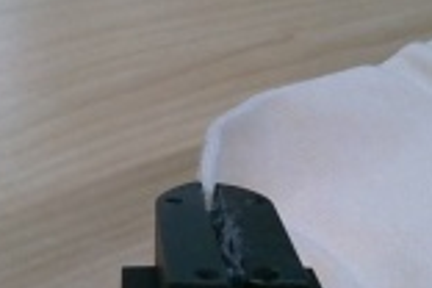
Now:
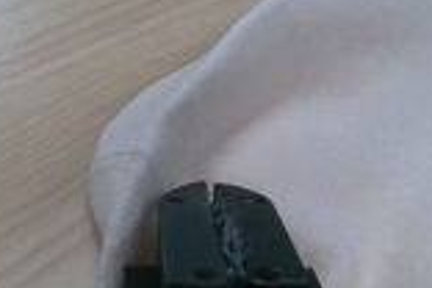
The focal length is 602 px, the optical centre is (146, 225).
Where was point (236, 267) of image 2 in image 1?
on the gripper
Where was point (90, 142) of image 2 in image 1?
out of view
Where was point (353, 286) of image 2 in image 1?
out of view
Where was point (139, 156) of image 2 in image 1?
out of view
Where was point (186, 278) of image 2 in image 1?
on the gripper
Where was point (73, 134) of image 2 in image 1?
out of view
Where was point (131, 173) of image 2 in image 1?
out of view
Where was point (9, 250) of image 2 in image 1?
out of view
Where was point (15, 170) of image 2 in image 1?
out of view
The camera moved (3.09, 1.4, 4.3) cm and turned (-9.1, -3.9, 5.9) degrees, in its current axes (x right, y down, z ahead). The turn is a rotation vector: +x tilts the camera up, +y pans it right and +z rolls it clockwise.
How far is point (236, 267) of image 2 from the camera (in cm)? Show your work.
Match in image 1: it moves with the camera, so can't triangulate
Depth ≈ 8.5 cm
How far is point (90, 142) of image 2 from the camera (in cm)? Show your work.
Match in image 1: out of view, so can't triangulate
Depth ≈ 12.9 cm
